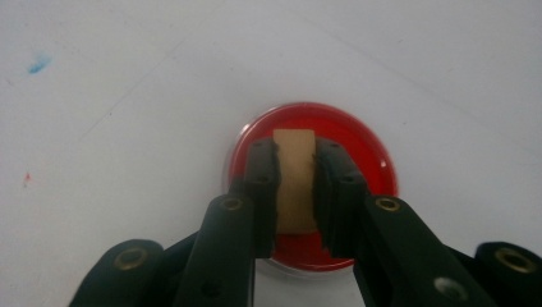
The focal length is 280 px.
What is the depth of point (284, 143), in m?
0.097
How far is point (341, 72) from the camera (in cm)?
16.4
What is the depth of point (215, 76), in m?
0.153
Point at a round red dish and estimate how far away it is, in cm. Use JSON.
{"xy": [299, 253], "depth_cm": 10.4}
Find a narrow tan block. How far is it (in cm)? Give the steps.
Location: (295, 141)
Opposite edges: (294, 129), (295, 233)
Apparent size = √((295 - 294)² + (233 - 129)²) = 104 px
Physical size ≈ 3.5 cm
Distance from the camera = focal length · physical size / apparent size = 280 · 3.5 / 104 = 9.4 cm
